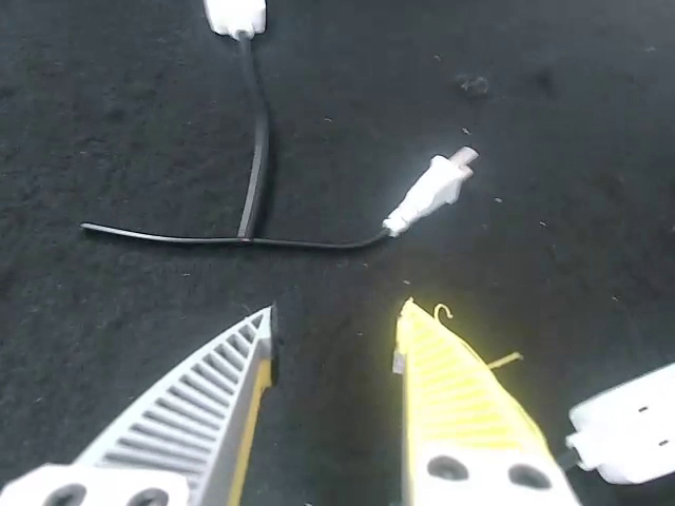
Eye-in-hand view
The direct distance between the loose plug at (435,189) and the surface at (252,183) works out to 8 cm.
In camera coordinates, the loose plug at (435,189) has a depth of 21 cm.
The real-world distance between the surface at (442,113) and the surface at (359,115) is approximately 5 cm.
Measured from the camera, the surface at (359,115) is 25 cm away.
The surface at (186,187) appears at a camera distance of 22 cm.
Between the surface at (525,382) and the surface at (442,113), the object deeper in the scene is the surface at (442,113).
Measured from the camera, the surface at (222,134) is 23 cm away.
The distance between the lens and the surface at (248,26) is 26 cm.
